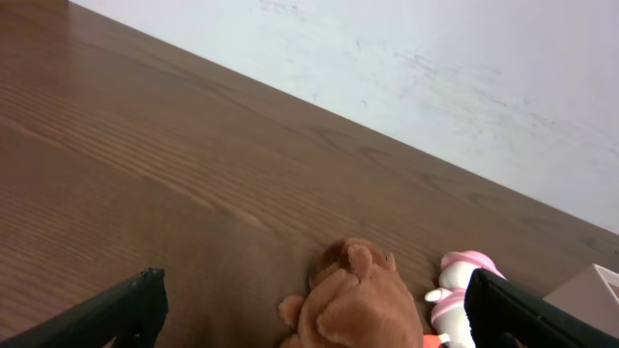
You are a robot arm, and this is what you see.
TCP approach distance the plush at (355, 312): 0.057 metres
lateral correction for the plush at (355, 312): right
Image-frame vertical shift to point the fingers at the plush at (355, 312): down
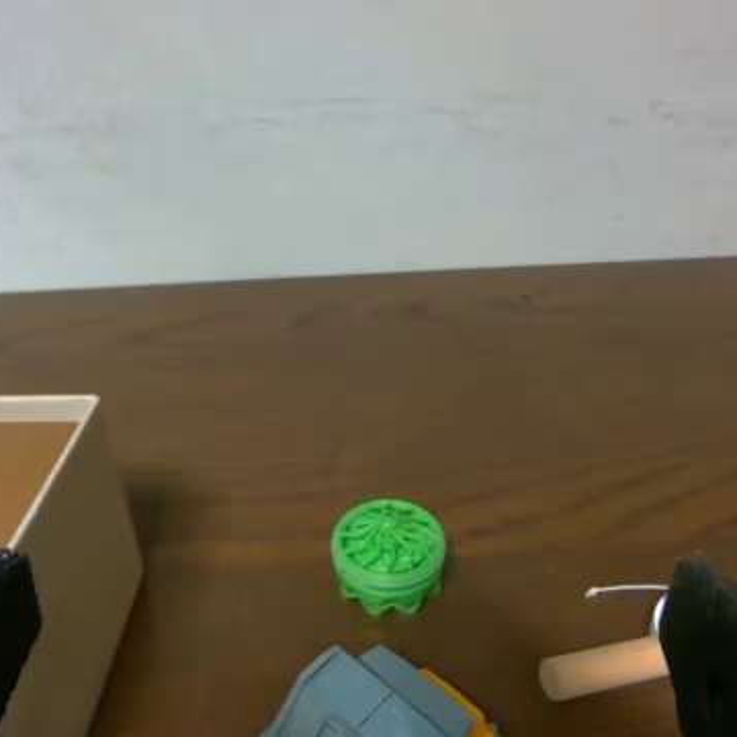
TCP approach distance the wooden handle: 0.111 metres
lateral correction for the wooden handle: right
Image-frame vertical shift to point the fingers at the wooden handle: down
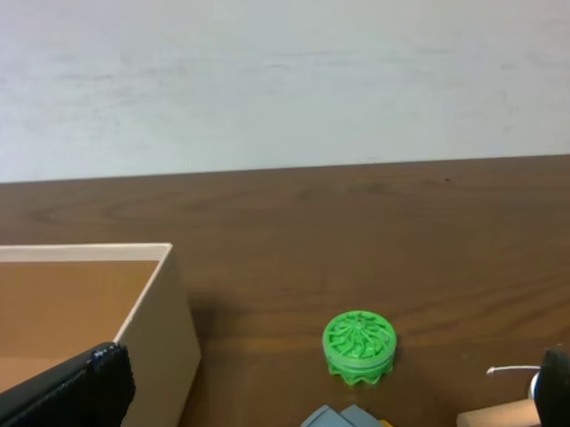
TCP approach distance the green ribbed disc: 0.166 metres
lateral correction for the wooden handle: right
Image-frame vertical shift to point the fingers at the wooden handle: down
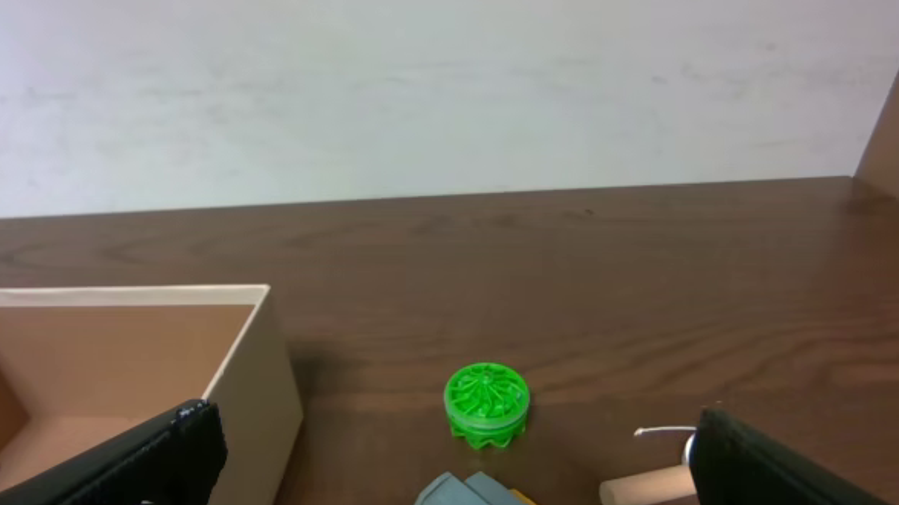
TCP approach distance the wooden handle: 0.112 metres
lateral correction for the green ribbed disc: right
Image-frame vertical shift to point the fingers at the wooden handle: down
